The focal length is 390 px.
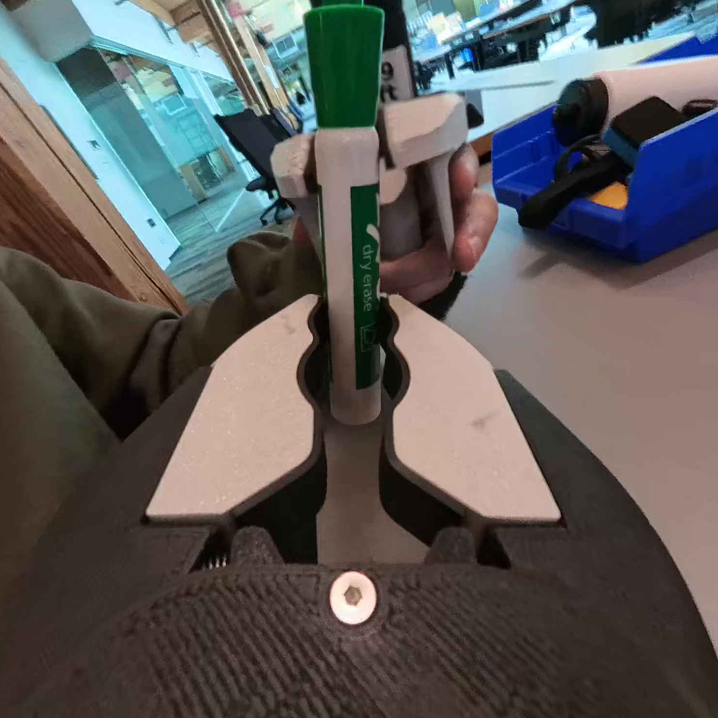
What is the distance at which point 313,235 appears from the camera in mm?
144

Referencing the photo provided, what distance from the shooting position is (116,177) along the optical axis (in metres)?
4.337

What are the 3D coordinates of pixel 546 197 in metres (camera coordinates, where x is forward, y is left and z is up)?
(0.335, -0.165, 0.145)

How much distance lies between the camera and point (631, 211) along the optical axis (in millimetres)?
284

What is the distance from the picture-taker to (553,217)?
34.2cm

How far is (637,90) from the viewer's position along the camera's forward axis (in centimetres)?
35.8

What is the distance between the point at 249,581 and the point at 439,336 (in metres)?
0.072

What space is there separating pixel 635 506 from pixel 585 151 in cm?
40.5

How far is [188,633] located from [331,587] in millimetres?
18

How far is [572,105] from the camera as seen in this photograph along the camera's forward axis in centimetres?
38.1

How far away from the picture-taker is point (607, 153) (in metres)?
0.353

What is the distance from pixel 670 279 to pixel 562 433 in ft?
0.986

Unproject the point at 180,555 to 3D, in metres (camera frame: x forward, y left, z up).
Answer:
(0.061, 0.026, -0.028)

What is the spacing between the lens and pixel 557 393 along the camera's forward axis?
0.860 feet

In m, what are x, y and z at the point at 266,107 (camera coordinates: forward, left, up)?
(4.573, 1.140, 3.148)

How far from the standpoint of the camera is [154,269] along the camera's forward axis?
0.809 metres

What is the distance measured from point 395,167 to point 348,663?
0.101 meters
